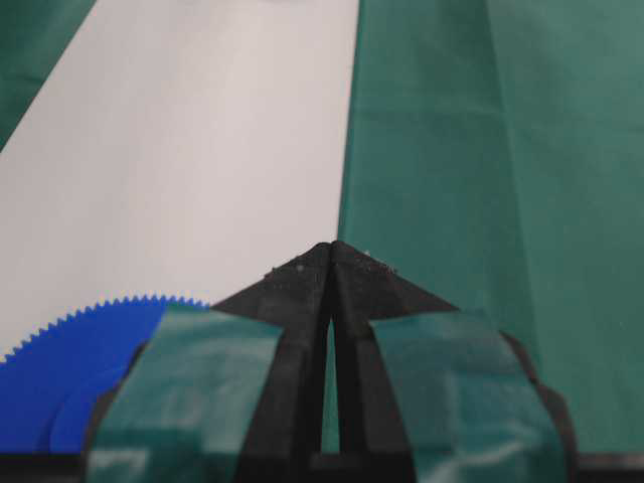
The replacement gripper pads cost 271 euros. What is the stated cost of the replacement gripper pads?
271 euros
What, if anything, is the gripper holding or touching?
No object visibly held
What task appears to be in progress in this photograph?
The gripper appears to be positioned for a manipulation task involving a blue toothed part, although the exact task is not clear.
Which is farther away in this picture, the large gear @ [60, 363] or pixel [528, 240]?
As for the large gear @ [60, 363] and pixel [528, 240], the farther away is pixel [528, 240].
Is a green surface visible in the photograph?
Yes, a green surface is visible.
